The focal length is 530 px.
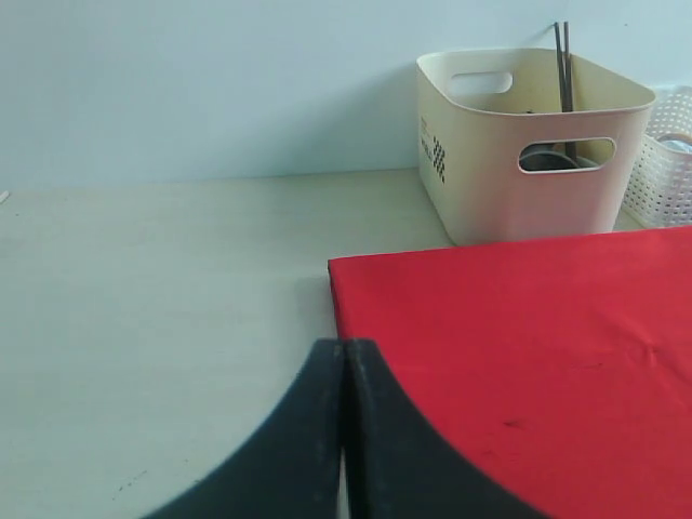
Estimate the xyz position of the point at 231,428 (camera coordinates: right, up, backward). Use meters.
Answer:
(-0.072, -0.124, -0.344)

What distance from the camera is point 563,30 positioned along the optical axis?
24.37 inches

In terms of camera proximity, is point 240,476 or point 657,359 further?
point 657,359

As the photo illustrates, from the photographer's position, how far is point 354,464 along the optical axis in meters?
0.092

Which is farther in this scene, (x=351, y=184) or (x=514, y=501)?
(x=351, y=184)

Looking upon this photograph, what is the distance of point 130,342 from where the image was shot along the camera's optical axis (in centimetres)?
41.9

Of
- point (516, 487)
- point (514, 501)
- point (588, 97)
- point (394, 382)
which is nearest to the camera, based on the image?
point (514, 501)

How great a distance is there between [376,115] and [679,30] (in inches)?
14.47

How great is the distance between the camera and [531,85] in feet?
2.104

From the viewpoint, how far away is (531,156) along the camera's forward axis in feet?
1.508

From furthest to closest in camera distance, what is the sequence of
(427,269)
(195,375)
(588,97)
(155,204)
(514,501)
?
(155,204) > (588,97) > (427,269) > (195,375) > (514,501)

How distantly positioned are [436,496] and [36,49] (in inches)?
26.02

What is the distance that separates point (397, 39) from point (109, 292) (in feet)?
1.324

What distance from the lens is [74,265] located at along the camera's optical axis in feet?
1.697

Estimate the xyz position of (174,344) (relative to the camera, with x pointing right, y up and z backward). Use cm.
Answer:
(-13.2, -8.5, -41.5)

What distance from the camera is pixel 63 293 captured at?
18.87 inches

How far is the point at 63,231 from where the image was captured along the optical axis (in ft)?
1.885

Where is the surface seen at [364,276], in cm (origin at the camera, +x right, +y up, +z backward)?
(1.7, -3.5, -45.4)

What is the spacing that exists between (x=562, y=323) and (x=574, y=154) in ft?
0.544

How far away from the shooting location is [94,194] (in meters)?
0.655

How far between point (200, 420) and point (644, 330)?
1.061 ft

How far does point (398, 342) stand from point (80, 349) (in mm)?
244
